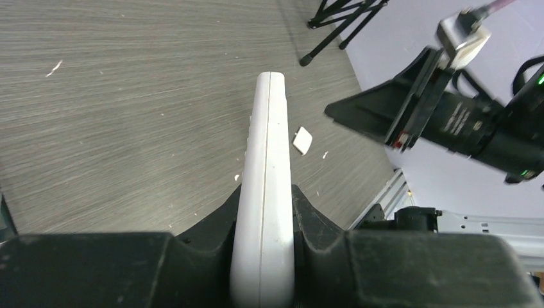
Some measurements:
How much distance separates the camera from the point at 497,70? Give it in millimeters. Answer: 606
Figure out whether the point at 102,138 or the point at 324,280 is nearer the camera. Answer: point at 324,280
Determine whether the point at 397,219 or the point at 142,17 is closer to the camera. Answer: point at 142,17
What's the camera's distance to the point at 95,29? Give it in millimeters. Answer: 316
